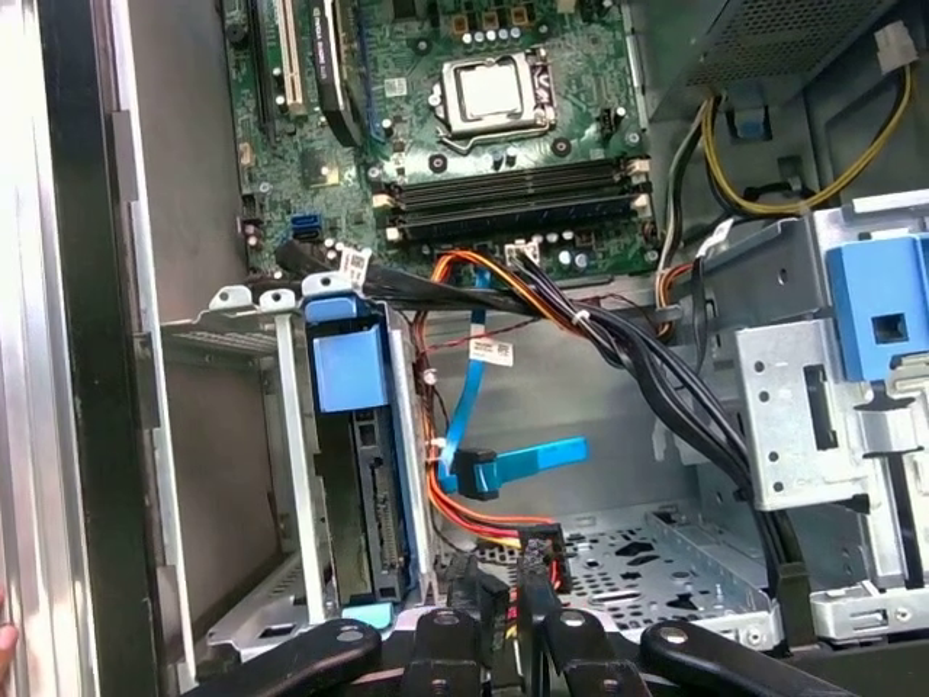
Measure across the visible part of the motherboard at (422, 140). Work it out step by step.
True size ≈ 24.5 cm
Opposite edges: (237, 140), (643, 140)
Size in pixels = 643 - 237 = 406 px
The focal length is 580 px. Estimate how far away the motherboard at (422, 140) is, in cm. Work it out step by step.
Distance = focal length · true size / size in pixels = 580 · 24.5 / 406 = 35.0 cm
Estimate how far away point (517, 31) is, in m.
0.343
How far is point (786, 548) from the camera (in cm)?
20.1
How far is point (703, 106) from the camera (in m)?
0.335
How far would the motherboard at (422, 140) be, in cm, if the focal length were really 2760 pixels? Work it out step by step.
Distance = focal length · true size / size in pixels = 2760 · 24.5 / 406 = 166.6 cm
